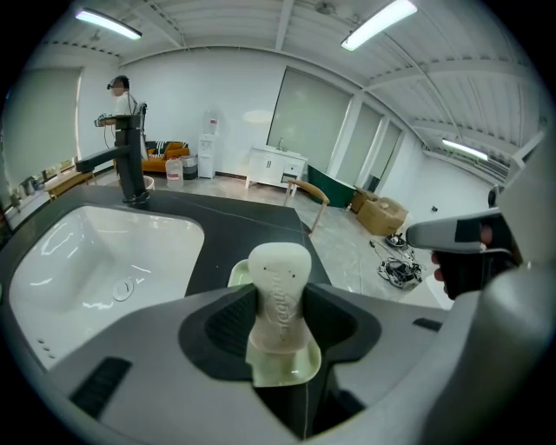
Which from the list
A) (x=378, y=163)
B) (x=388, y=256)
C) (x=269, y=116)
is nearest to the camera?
(x=388, y=256)

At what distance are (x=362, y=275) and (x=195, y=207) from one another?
4.849 ft

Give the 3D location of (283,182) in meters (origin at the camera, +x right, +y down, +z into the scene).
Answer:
(0.099, -0.725, 2.281)

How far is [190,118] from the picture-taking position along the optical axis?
1.742 metres

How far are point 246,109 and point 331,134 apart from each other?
173.3 cm

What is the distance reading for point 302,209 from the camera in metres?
2.035

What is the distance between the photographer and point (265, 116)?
198.6 centimetres

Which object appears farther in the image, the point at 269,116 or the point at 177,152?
the point at 269,116

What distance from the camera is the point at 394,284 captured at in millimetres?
1114

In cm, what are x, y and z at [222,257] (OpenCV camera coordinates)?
(-7.2, 4.5, 16.2)

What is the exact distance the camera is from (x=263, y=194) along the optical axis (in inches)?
86.75

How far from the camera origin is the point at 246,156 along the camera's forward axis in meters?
2.328

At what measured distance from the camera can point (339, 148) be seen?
2.366 metres

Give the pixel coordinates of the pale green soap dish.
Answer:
[239,275]

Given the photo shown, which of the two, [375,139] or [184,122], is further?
[375,139]

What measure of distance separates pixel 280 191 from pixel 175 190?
5.893 feet

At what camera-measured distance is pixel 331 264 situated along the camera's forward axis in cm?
117.7

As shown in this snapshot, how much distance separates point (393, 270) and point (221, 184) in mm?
2841
